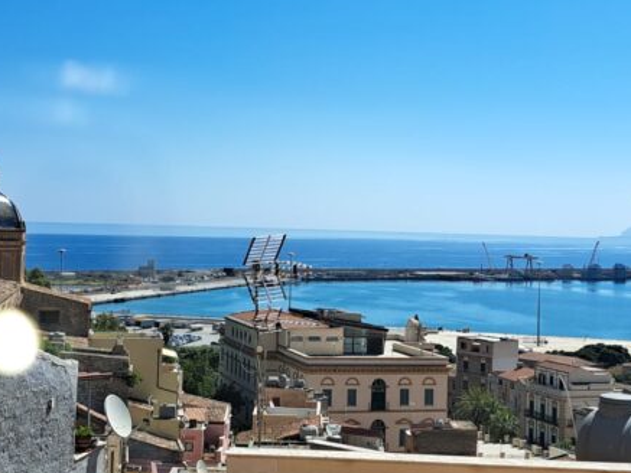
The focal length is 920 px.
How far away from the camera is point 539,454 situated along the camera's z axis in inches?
958

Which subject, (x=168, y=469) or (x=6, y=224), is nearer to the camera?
(x=168, y=469)

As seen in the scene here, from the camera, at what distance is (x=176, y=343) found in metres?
71.6

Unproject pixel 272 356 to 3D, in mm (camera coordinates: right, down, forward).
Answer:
(-1992, 5495, 41694)

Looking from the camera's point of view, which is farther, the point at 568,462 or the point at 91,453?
the point at 91,453

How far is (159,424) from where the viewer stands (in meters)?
21.5

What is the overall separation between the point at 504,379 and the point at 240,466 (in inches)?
1941

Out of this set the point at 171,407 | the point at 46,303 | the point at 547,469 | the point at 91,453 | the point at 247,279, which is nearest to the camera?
the point at 547,469

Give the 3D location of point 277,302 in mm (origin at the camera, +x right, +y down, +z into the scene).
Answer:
(-416, 721, 10042)

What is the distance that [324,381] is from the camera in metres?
40.5

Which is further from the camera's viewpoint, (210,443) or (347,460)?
(210,443)

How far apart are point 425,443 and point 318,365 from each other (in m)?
23.0

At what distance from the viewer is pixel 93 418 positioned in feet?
46.9

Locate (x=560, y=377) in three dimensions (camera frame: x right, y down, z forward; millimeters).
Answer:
(11791, 6793, 44947)

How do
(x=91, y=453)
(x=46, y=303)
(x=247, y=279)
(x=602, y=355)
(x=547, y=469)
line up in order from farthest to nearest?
(x=602, y=355), (x=46, y=303), (x=247, y=279), (x=91, y=453), (x=547, y=469)

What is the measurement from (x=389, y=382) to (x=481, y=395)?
722 centimetres

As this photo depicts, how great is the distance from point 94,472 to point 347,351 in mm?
34414

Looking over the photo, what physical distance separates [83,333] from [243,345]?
20622 mm

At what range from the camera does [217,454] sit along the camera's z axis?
22447 millimetres

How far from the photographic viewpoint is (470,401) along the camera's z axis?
150ft

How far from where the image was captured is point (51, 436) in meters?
6.74

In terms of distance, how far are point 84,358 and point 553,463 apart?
729 inches

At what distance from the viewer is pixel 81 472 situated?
24.8ft
